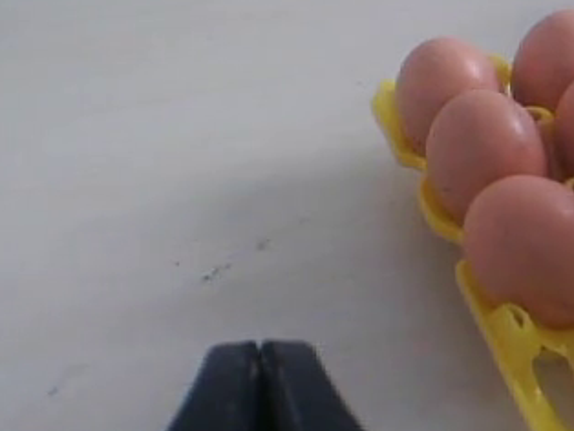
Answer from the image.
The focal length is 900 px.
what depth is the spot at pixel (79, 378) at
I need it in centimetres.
Roughly 33.7 cm
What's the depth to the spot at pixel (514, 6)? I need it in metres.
Roughly 0.523 m
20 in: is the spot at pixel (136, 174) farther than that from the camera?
No
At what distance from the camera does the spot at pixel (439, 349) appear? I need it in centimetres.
Roughly 32.7 cm
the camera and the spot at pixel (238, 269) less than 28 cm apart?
No
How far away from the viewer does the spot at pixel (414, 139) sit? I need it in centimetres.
Roughly 35.8 cm
